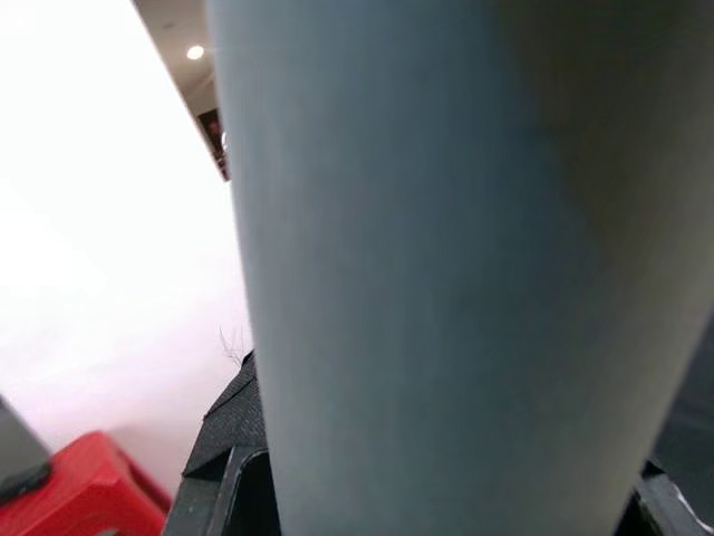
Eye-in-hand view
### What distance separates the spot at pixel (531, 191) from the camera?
It's roughly 3.9 centimetres from the lens.

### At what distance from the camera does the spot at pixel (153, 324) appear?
Somewhere near 81.2 centimetres.

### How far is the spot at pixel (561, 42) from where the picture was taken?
3.5 centimetres from the camera.

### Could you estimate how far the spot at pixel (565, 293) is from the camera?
Estimated at 4.3 centimetres.

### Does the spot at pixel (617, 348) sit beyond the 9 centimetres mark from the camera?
No

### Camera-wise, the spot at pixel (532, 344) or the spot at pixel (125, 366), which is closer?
I'd say the spot at pixel (532, 344).

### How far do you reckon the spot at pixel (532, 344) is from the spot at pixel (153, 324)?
It's about 86.3 centimetres.

